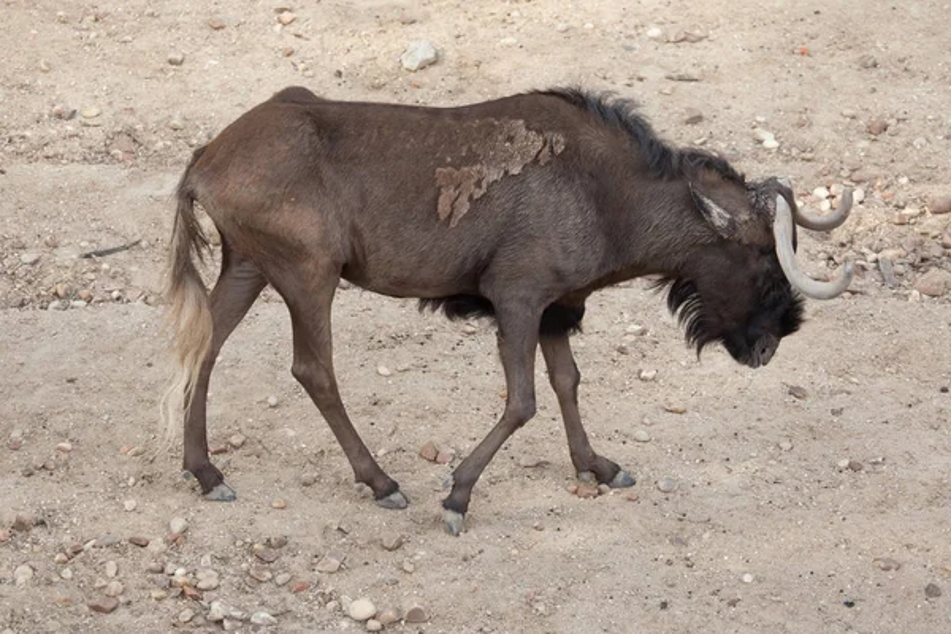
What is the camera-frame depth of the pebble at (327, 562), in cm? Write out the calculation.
Opposite edges: (316, 563), (342, 563)
True size across the view ≈ 12.6 cm
Apparent size = 342 − 316 = 26 px
Focal length ≈ 3200 px
Depth = focal length × true size ÷ apparent size = 3200 × 12.6 ÷ 26 = 1550.8 cm
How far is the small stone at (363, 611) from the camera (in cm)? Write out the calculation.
Opposite edges: (346, 609), (376, 609)
True size across the view ≈ 13.8 cm
Apparent size = 376 − 346 = 30 px
Depth = focal length × true size ÷ apparent size = 3200 × 13.8 ÷ 30 = 1472.0 cm
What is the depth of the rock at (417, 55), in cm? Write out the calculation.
Opposite edges: (400, 58), (440, 57)
True size across the view ≈ 31.5 cm
Apparent size = √((440 − 400)² + (58 − 57)²) = 40 px
Depth = focal length × true size ÷ apparent size = 3200 × 31.5 ÷ 40 = 2520.0 cm
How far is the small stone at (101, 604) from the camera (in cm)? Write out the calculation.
Opposite edges: (87, 605), (118, 605)
True size across the view ≈ 13.9 cm
Apparent size = 118 − 87 = 31 px
Depth = focal length × true size ÷ apparent size = 3200 × 13.9 ÷ 31 = 1434.8 cm
